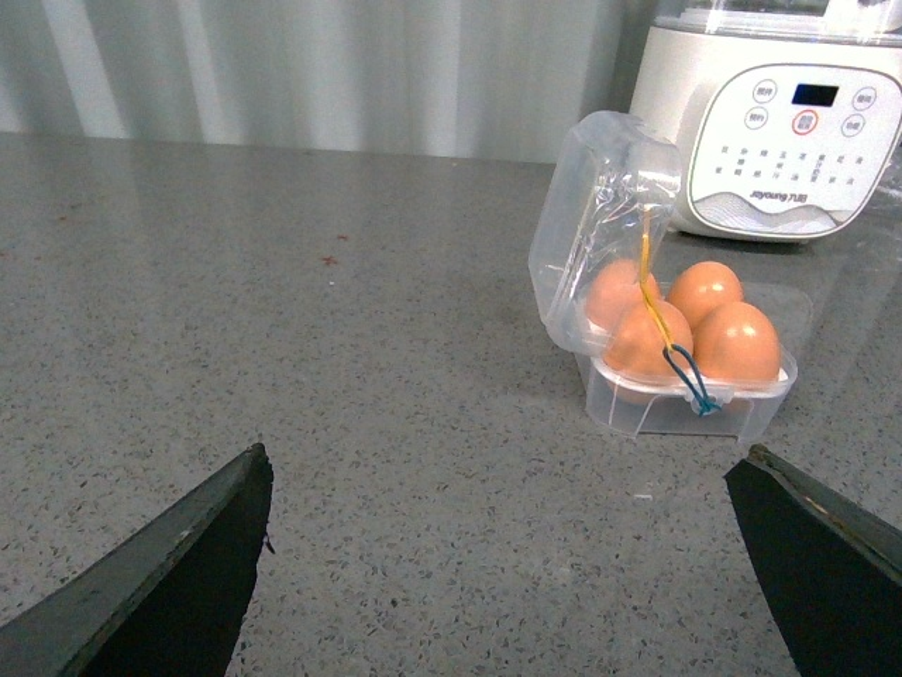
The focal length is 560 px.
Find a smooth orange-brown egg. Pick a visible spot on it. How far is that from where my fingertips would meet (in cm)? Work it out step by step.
Where the fingertips would meet: pixel (499, 466), depth ≈ 10.2 cm
Smooth orange-brown egg: pixel (737, 342), depth ≈ 25.1 cm
Forward = object depth − fingertip depth = 25.1 − 10.2 = 14.9 cm
Right of the fingertips ≈ 12.0 cm
Down from the fingertips ≈ -2.4 cm
Distance = √(forward² + right² + down²) = √(14.9² + 12.0² + (-2.4)²) = 19.3 cm
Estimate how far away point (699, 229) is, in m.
0.495
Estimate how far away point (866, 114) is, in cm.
42.0
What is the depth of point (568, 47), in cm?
65.0
